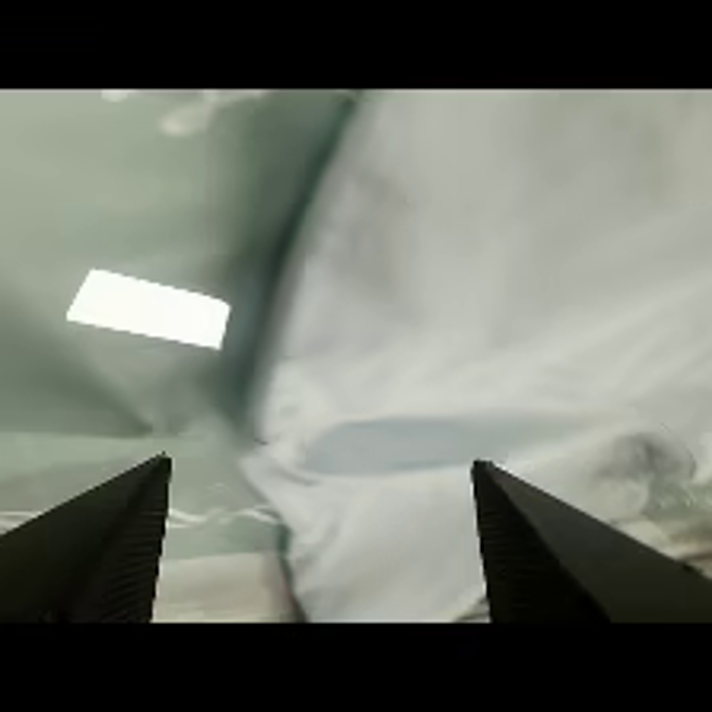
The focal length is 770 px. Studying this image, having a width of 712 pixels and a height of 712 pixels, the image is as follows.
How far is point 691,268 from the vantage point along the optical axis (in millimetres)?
258

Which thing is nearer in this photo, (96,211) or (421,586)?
(96,211)

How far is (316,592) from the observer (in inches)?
11.80

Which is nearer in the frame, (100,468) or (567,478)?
(100,468)

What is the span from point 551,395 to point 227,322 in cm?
13.6

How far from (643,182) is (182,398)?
0.469 feet

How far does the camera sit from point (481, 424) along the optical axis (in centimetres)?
27.0

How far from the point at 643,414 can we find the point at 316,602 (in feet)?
0.52

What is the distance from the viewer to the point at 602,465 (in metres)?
0.34

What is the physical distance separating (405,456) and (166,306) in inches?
4.23

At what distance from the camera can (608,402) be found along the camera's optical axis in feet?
0.99

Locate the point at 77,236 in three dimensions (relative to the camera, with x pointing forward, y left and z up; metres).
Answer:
(0.167, 0.055, 0.029)

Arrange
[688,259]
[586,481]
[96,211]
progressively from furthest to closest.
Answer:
[586,481]
[688,259]
[96,211]

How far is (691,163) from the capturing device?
0.22 meters

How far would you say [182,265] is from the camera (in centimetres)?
18.1

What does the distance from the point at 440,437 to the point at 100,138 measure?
0.504ft

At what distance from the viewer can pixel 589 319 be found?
254 millimetres

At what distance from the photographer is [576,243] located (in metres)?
0.22

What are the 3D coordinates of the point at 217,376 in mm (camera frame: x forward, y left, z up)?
(210, 31, -2)

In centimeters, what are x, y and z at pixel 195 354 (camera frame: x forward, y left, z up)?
(20.1, 3.6, 0.4)

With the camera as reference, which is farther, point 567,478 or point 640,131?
point 567,478

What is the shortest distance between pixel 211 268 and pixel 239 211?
0.64 inches

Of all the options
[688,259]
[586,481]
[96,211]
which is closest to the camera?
[96,211]
